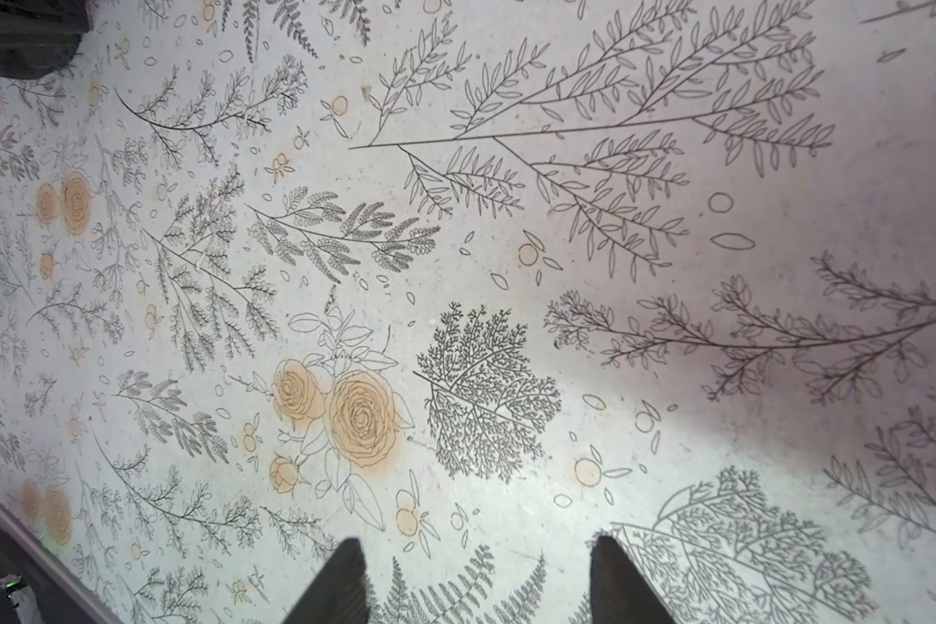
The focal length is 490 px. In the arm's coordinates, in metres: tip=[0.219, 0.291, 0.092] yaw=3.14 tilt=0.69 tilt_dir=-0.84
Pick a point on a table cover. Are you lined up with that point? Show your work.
Table cover: at (617, 332)
Spot straight below the gripper: (586, 455)
Offset right in the image: about 0.011 m
Offset up in the image: about 0.039 m
Image right, in the arm's axes = (cos(yaw), sin(yaw)) = (cos(3.14), sin(3.14)) = (-1.000, 0.002)
Image up, in the arm's axes = (-sin(yaw), cos(yaw)) = (-0.002, -1.000)
Move = offset right * image right + offset up * image up = 0.011 * (-1.000, 0.002) + 0.039 * (-0.002, -1.000) = (-0.011, -0.039) m
Goal = tip + move = (0.219, 0.291) + (-0.011, -0.039) = (0.208, 0.252) m
Distance to move = sqrt((-0.011)^2 + (-0.039)^2) = 0.041 m
Lined up (within 0.02 m)? 0.041 >= 0.02, so no
